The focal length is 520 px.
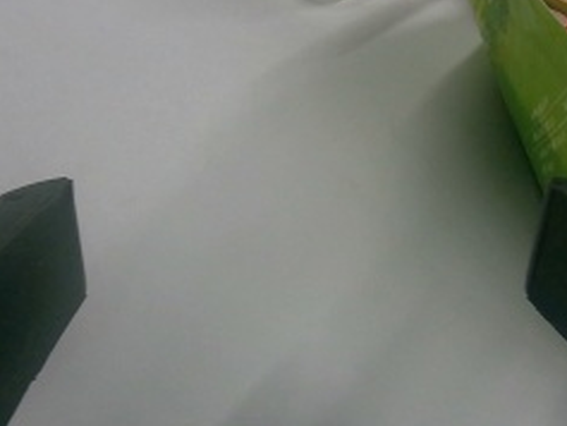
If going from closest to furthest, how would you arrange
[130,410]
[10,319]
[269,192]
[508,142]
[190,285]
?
1. [10,319]
2. [130,410]
3. [190,285]
4. [269,192]
5. [508,142]

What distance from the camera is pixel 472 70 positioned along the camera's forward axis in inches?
9.57

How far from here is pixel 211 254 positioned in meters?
0.17

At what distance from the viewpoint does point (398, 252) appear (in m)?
0.17

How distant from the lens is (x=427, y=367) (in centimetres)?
15.1

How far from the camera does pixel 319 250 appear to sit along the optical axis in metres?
0.17

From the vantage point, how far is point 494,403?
147 mm

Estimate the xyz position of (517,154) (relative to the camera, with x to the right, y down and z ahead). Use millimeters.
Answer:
(94, -24, 212)

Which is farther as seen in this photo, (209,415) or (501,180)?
(501,180)

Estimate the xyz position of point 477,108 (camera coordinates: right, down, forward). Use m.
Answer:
(0.083, -0.045, 0.226)

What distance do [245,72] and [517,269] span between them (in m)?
0.13

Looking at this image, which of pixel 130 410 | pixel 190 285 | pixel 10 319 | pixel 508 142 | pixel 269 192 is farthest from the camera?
pixel 508 142

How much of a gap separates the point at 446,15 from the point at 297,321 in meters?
0.19

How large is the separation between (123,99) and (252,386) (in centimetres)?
12.6

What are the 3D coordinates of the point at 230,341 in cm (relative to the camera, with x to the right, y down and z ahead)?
(-1.5, 3.7, 14.9)

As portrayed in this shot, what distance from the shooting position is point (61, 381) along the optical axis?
0.449 ft

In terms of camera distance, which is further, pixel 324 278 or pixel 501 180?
pixel 501 180

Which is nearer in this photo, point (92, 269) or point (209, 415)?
point (209, 415)

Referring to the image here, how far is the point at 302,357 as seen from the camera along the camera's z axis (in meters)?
0.15

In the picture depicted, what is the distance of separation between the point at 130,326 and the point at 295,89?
0.400ft

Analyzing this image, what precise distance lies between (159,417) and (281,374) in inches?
1.36

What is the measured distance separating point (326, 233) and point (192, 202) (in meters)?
0.05

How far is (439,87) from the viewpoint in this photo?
0.23 meters
